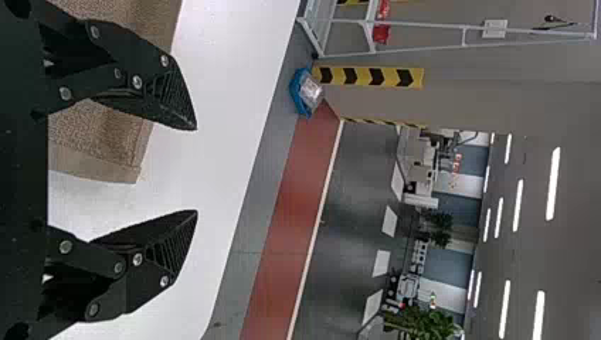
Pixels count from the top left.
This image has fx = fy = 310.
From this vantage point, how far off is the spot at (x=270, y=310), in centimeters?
about 236.8 centimeters
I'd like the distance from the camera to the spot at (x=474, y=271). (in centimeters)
about 1197.1 centimeters
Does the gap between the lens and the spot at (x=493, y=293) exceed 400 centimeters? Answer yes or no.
yes
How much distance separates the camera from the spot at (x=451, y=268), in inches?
about 520.3 inches
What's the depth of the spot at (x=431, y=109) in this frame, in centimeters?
about 228.1 centimeters
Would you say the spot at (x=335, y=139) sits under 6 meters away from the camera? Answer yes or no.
yes
